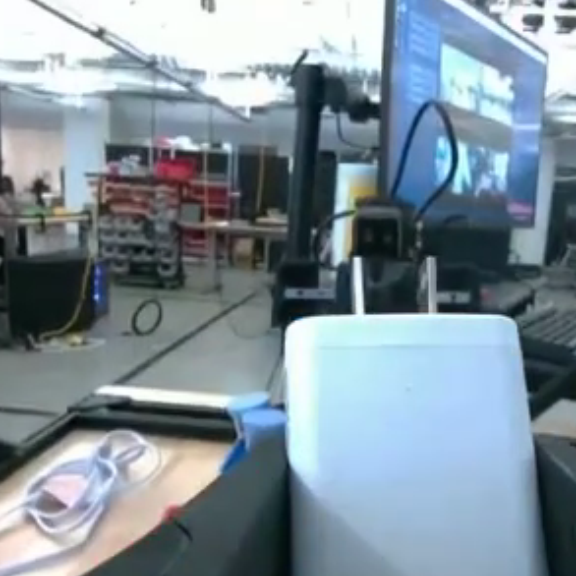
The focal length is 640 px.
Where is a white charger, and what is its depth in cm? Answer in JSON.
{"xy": [413, 482], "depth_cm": 9.0}
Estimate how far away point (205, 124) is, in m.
4.99
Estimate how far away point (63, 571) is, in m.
0.49
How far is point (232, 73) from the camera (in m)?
4.88
